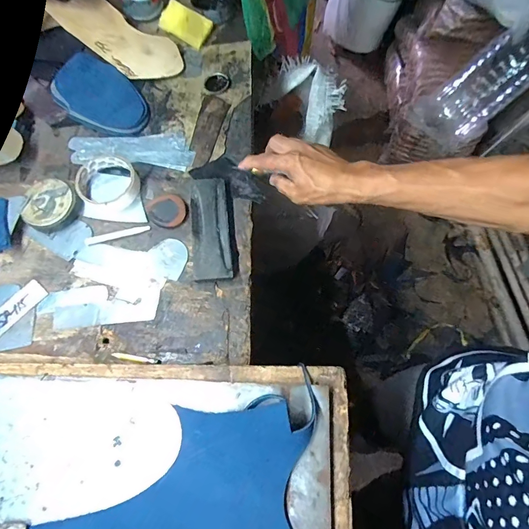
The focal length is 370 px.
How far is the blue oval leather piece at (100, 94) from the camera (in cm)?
60.8
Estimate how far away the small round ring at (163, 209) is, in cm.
53.1
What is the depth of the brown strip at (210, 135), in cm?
60.5
